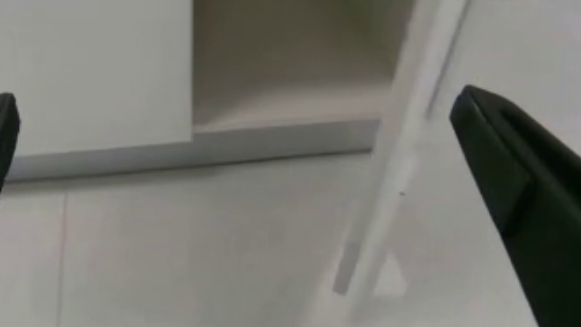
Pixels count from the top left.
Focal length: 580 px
distance camera the surface at x=331, y=213
Answer:
roughly 952 mm
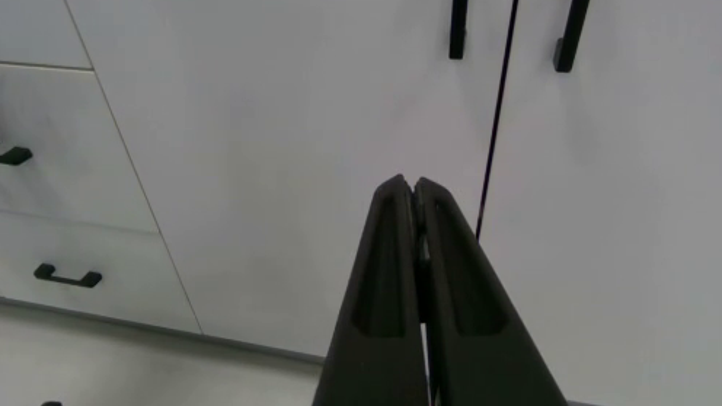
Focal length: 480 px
distance camera the cabinet doors seen at x=280, y=89
Answer:
roughly 431 mm
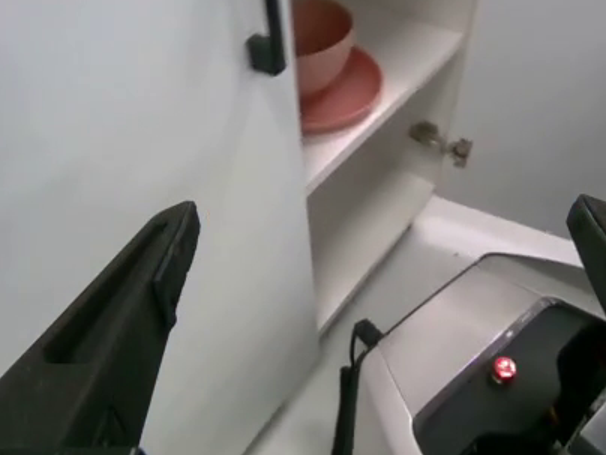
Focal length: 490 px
distance camera the closed door seen at x=53, y=119
Answer:
roughly 212 mm
